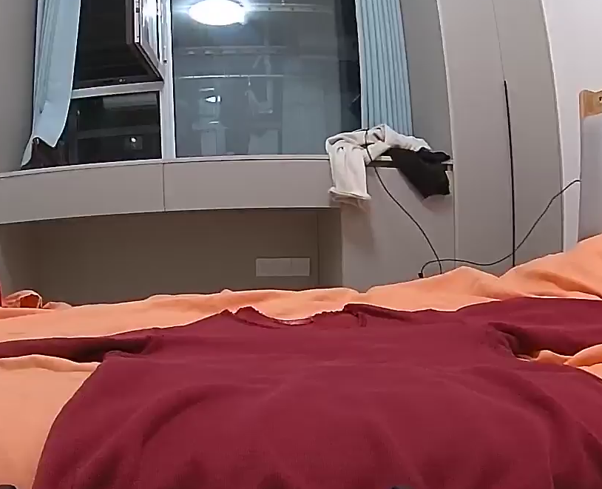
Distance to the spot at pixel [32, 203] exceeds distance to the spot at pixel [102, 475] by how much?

Depth difference is 1.80 m.

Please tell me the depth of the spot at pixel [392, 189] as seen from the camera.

Somewhere near 2.21 m.

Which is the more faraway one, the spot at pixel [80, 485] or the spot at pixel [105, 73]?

It's the spot at pixel [105, 73].

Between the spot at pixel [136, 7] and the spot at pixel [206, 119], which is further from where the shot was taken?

The more distant is the spot at pixel [206, 119].

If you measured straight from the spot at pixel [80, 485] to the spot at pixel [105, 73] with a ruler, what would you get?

Just about 2.86 m.

